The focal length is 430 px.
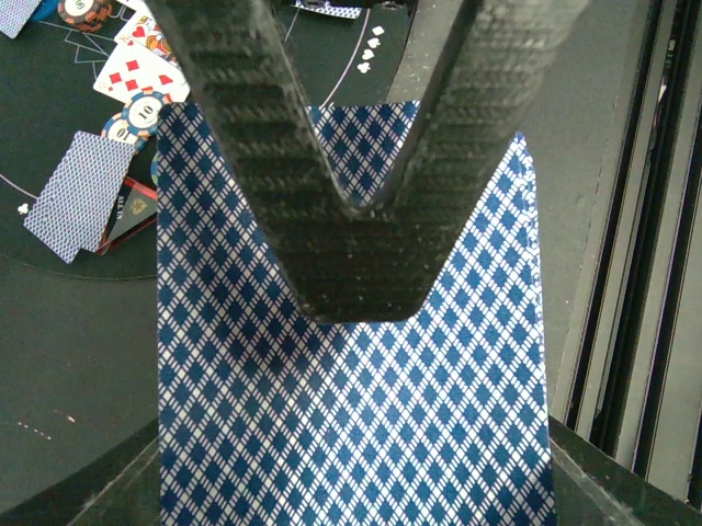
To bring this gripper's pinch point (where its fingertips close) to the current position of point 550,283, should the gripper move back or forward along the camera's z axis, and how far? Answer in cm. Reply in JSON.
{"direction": "forward", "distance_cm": 17.9}

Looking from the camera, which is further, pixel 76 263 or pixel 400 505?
pixel 76 263

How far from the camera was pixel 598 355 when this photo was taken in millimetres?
271

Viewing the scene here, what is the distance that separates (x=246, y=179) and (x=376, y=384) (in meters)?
0.040

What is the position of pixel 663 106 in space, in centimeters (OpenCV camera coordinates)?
(21.4, -10.9, 29.3)

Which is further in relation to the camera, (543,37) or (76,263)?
(76,263)

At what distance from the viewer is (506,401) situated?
7.0 centimetres

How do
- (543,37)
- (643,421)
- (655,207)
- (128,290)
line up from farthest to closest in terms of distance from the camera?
(128,290) → (655,207) → (643,421) → (543,37)

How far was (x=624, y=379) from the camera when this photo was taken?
26.1 cm

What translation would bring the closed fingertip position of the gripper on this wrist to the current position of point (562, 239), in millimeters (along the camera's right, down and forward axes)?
(136, -50, 183)

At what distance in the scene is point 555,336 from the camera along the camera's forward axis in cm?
26.8

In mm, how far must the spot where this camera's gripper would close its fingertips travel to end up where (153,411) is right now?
252

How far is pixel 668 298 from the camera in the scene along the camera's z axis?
264 mm

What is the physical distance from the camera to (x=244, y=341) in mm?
70

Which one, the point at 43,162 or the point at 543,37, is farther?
the point at 43,162

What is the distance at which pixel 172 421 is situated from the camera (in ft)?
0.224

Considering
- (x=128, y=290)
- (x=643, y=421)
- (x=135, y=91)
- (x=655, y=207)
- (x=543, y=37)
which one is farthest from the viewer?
(x=135, y=91)

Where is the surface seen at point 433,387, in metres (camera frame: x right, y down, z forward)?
(0.013, 0.020, 0.070)

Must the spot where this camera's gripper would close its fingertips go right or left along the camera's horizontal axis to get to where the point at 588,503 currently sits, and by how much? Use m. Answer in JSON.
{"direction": "right", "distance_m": 0.034}

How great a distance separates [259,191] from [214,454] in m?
0.045

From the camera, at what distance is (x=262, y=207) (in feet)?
0.162

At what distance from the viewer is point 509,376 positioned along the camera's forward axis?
0.070 m

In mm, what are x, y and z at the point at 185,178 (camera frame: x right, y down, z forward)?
(-28, -15, 72)

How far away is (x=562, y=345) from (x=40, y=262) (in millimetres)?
381

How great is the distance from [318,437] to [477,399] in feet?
0.087
